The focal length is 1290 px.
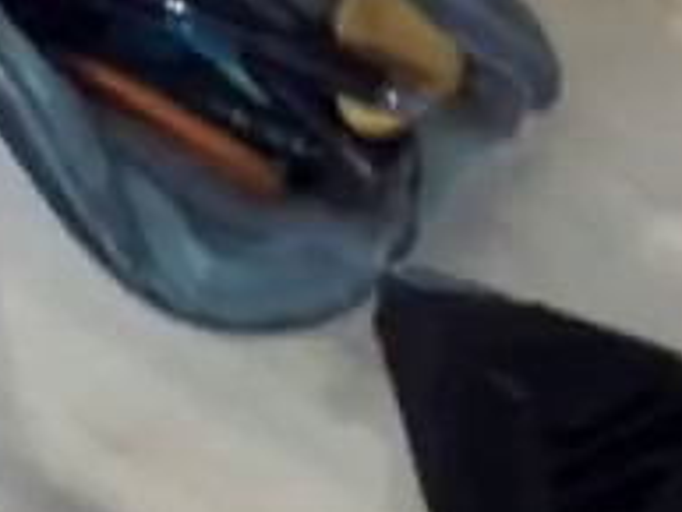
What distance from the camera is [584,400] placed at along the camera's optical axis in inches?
5.99

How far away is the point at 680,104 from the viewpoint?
0.387 m

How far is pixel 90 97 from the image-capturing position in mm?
358

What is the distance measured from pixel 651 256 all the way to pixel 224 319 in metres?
0.145

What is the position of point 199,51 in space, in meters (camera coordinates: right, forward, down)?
(-0.039, 0.358, -0.057)

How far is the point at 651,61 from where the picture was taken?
15.06 inches

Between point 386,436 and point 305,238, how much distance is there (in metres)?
0.099

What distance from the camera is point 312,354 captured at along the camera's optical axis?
414 mm

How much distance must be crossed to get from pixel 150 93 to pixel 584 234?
134 millimetres

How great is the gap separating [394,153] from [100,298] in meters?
0.109

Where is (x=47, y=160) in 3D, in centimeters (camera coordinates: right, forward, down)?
(-6.9, 29.7, -2.2)

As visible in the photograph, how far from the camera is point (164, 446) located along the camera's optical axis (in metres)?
0.426

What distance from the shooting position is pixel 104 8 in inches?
13.78

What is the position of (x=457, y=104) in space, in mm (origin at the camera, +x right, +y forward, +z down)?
(30, 360, -41)

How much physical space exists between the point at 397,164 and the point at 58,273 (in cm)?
11.6

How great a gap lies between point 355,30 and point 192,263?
0.251 ft

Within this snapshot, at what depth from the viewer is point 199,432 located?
42.4 centimetres

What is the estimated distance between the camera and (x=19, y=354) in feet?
1.361
